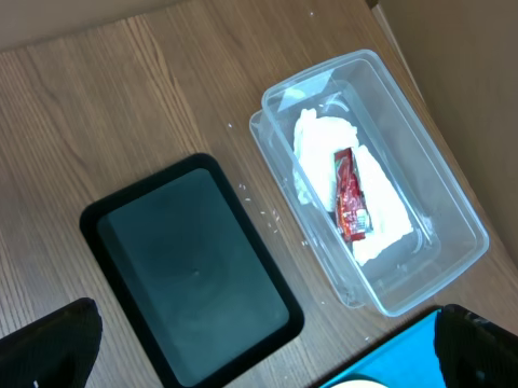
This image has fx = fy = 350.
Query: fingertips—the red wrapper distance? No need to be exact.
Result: 420 millimeters
